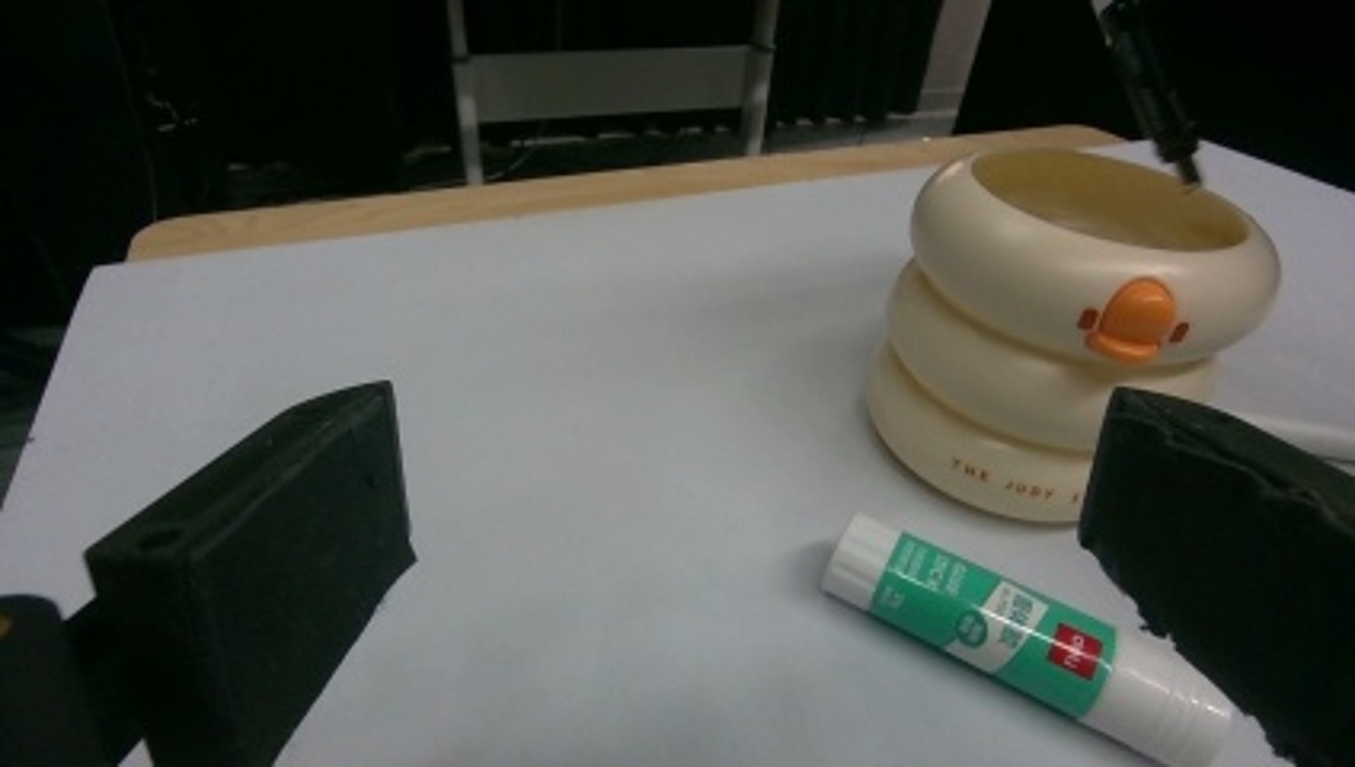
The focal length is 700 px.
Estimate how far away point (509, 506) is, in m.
0.226
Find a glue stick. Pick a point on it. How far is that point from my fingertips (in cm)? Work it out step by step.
Where the fingertips would meet: at (736, 430), depth ≈ 11.4 cm
Glue stick: at (1097, 672), depth ≈ 16.9 cm
Forward = object depth − fingertip depth = 16.9 − 11.4 = 5.5 cm
Right of the fingertips ≈ 9.3 cm
Down from the fingertips ≈ 6.3 cm
Total distance = √(forward² + right² + down²) = √(5.5² + 9.3² + 6.3²) = 12.5 cm
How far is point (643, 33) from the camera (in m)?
1.882
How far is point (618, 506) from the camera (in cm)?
22.9
